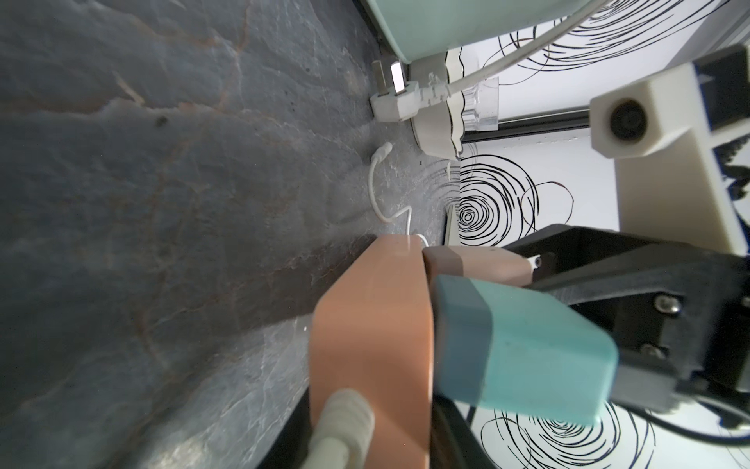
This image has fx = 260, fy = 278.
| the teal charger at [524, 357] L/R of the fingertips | right |
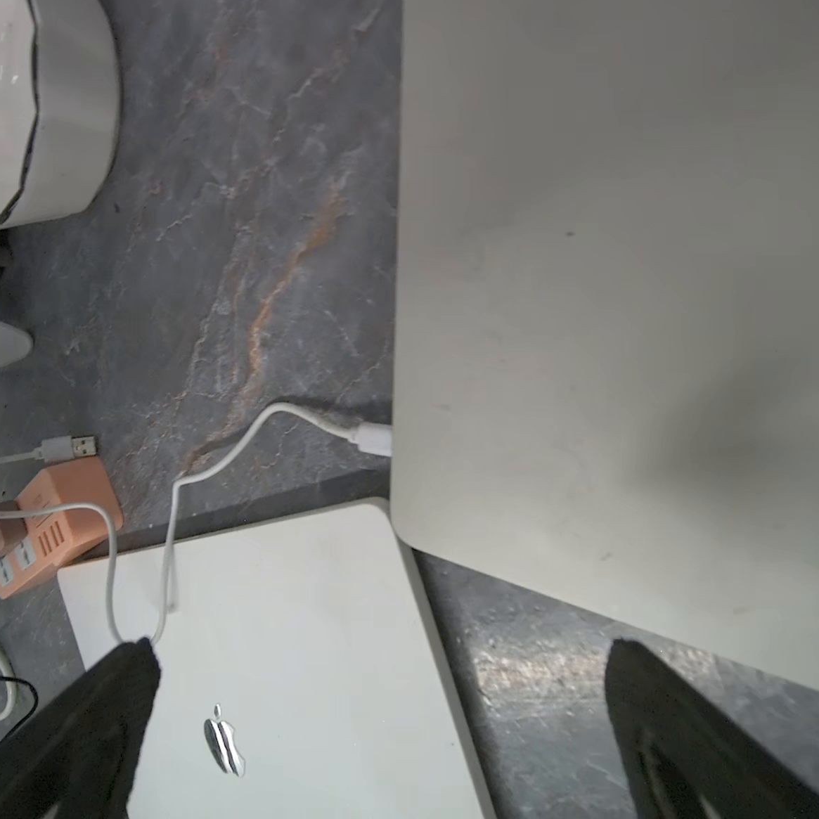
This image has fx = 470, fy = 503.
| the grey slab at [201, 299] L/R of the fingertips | left |
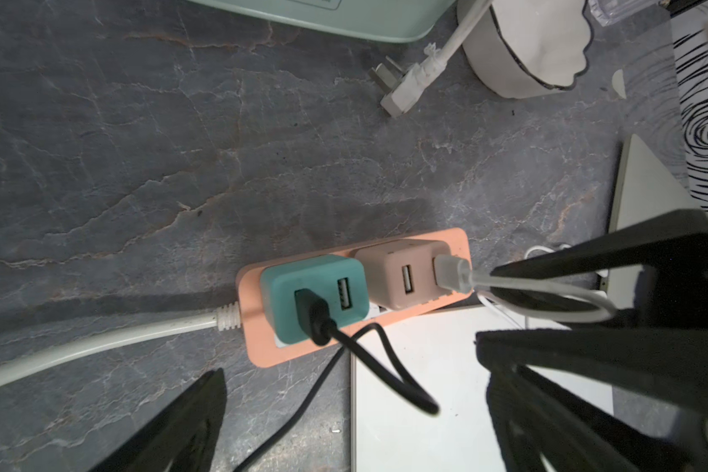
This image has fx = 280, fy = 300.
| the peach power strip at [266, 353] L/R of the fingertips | left |
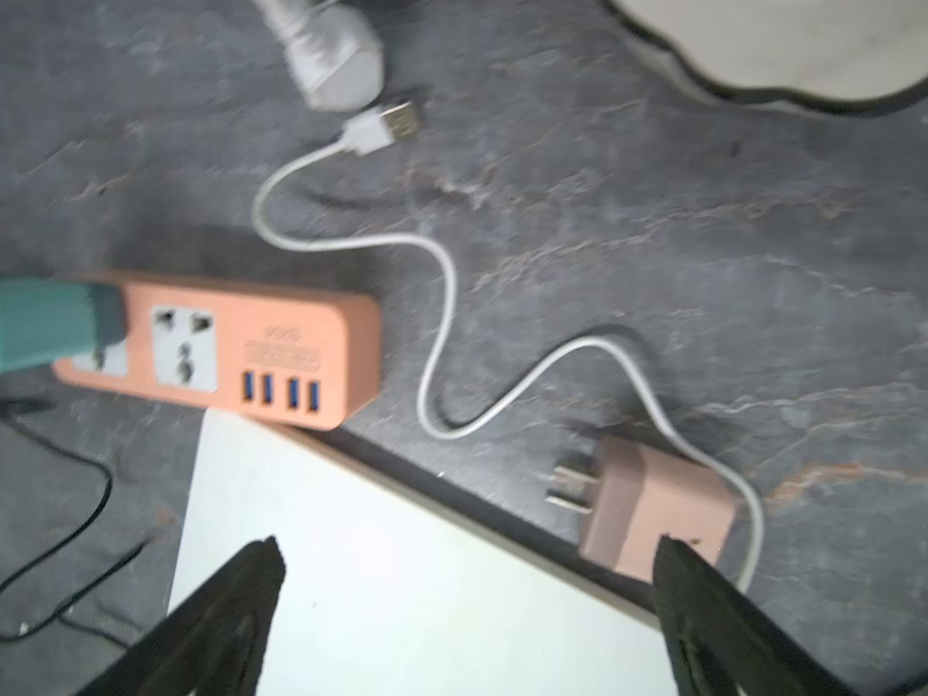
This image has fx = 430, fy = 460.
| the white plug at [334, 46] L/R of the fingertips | left |
